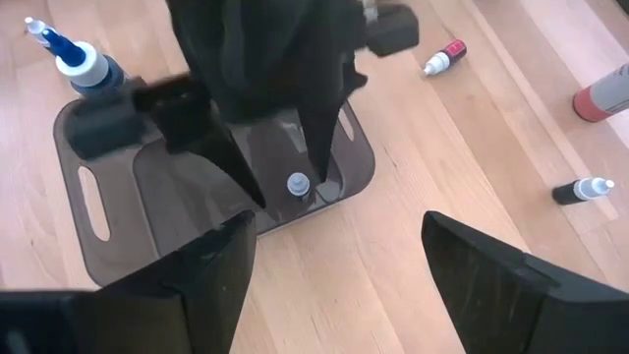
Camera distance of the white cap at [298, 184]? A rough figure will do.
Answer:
about 253 millimeters
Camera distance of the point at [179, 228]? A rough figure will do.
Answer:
about 282 millimeters
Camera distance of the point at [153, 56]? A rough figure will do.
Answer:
about 326 millimeters
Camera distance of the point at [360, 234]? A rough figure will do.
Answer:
about 283 millimeters
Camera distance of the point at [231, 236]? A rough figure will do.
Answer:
about 83 millimeters
